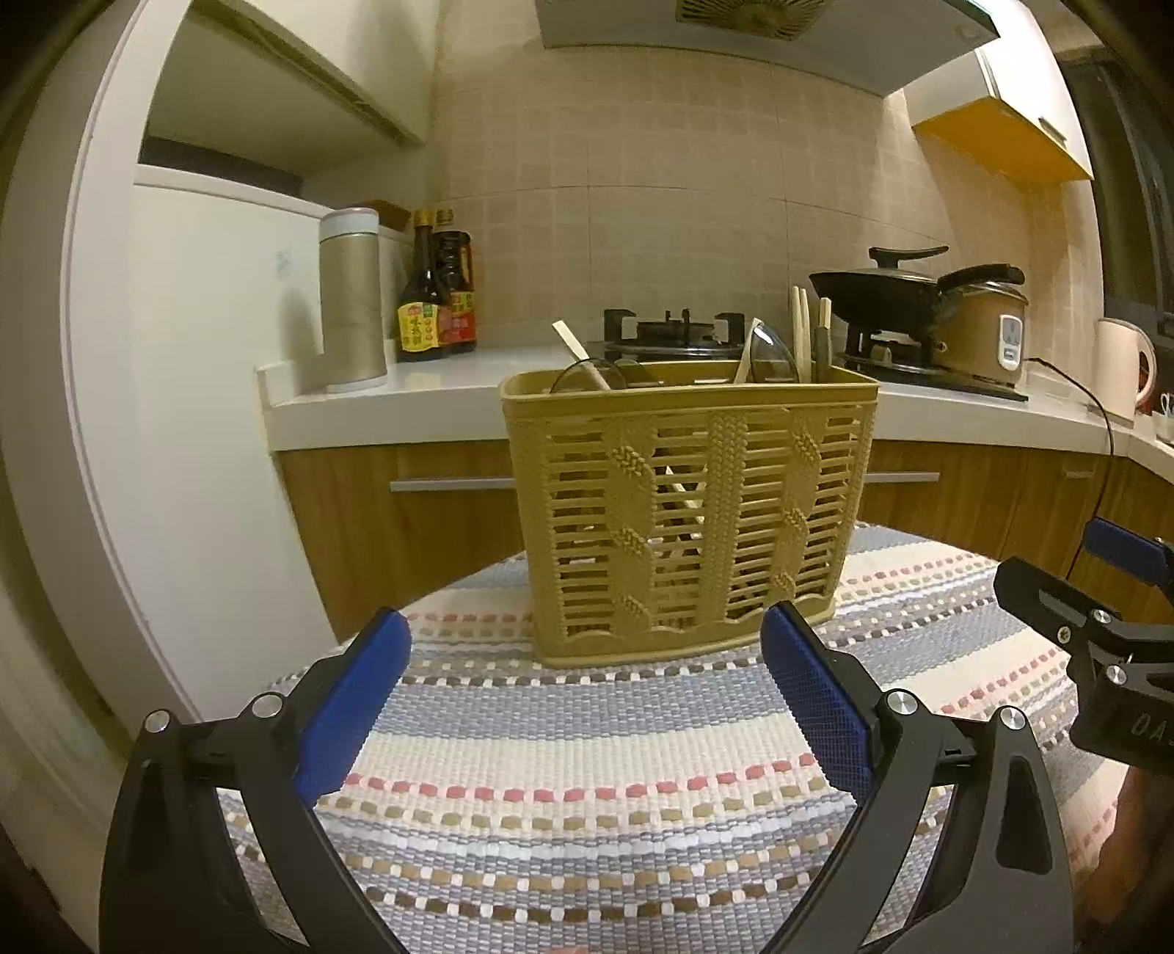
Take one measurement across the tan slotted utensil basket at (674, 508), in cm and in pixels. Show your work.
Actual size ≈ 16.0 cm
Edges: (687, 361), (707, 650)
Size in pixels = √((707 − 687)² + (650 − 361)²) = 290 px
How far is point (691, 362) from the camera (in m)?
0.241
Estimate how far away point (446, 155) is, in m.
0.765
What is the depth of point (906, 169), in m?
0.720
